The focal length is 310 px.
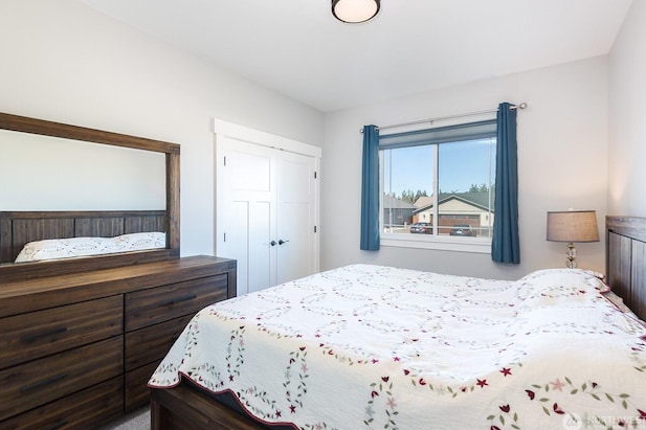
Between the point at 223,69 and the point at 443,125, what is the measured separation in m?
2.41

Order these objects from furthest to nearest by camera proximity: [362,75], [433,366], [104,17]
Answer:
[362,75] > [104,17] > [433,366]

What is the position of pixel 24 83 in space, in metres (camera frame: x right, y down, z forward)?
(-1.81, -0.80, 1.86)

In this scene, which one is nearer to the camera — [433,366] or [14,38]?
[433,366]

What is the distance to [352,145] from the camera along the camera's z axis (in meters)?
4.12

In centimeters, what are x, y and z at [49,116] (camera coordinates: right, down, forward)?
(-175, -63, 196)

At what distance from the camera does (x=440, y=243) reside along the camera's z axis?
3509mm

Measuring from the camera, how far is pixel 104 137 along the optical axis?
7.09 feet

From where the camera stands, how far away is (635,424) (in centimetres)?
75

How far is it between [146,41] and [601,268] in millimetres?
4339

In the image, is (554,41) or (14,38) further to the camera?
(554,41)

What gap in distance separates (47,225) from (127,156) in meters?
0.70

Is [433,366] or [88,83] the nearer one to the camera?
[433,366]

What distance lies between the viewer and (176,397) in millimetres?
1476

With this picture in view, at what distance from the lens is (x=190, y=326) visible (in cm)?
162

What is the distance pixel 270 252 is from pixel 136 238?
1488mm

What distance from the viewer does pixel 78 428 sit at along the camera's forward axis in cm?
168

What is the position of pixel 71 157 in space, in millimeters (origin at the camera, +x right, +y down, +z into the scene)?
(-1684, -386, 2052)

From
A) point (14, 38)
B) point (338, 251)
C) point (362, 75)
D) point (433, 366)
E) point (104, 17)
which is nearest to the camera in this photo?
point (433, 366)

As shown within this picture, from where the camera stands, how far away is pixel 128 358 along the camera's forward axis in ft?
6.18

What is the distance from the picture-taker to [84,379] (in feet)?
5.58

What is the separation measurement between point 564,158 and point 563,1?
141cm

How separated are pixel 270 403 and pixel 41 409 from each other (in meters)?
1.27
